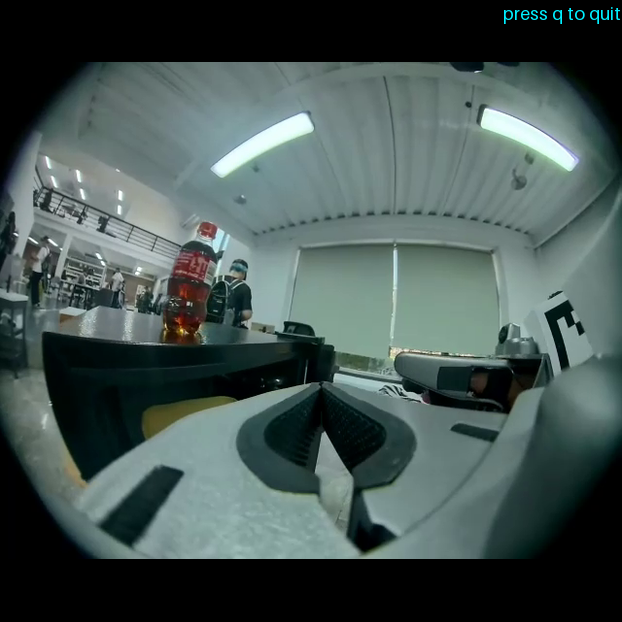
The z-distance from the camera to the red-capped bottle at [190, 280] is 15 centimetres.
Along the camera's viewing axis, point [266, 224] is 256 centimetres out.
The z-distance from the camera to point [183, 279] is 14 centimetres.
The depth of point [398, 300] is 198 centimetres.
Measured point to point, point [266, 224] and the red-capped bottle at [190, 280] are 303 centimetres apart.
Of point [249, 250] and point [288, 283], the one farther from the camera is point [249, 250].
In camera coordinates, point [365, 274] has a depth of 219 centimetres.
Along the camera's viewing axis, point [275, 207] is 210 centimetres out.
